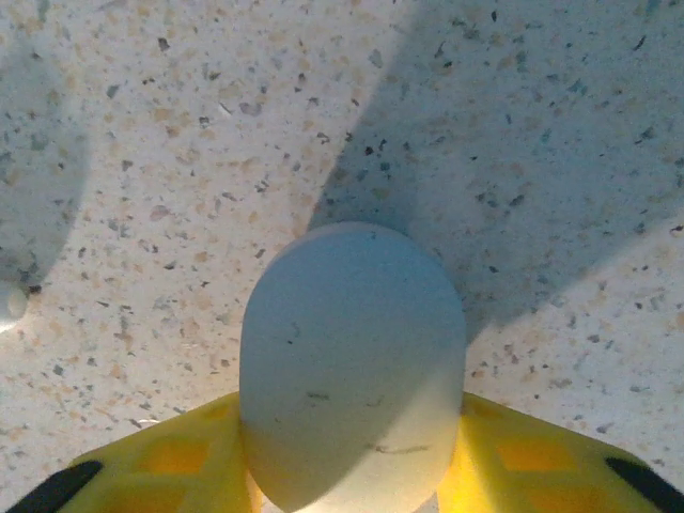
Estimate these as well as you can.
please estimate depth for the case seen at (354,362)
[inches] 2.7
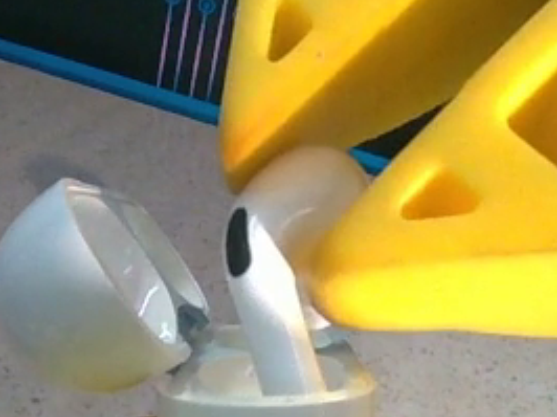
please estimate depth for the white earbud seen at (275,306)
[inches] 3.0
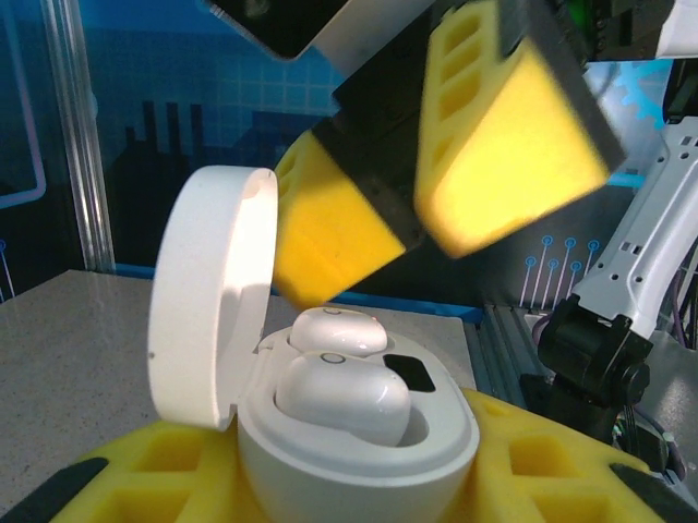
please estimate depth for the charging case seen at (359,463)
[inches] 2.1
